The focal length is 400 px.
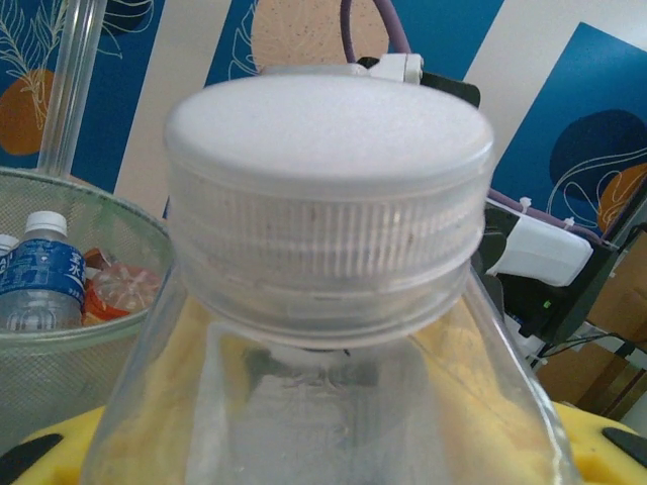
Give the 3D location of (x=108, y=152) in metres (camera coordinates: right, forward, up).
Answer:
(-0.427, 0.782, 0.178)

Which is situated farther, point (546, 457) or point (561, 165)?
point (561, 165)

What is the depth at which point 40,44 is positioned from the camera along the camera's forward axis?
0.659 metres

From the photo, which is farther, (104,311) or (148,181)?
(148,181)

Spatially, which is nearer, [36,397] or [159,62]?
[36,397]

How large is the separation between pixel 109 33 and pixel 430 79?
2.403 ft

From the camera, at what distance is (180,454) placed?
59 millimetres

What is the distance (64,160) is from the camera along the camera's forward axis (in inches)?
30.98

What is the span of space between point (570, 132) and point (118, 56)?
81.4cm

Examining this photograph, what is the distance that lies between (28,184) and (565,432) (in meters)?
0.503

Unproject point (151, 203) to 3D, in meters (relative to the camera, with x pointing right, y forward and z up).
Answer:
(-0.350, 0.803, 0.078)

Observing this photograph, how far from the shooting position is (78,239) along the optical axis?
448 millimetres

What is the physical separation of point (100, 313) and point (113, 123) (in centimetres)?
57.6

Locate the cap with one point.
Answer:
[329, 192]

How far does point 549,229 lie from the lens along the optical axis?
13.66 inches

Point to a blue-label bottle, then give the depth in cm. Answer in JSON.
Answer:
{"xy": [40, 288], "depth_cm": 30.1}

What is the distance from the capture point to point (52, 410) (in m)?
0.285

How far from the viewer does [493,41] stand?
63.7 cm

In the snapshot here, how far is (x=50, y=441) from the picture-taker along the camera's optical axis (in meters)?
0.061
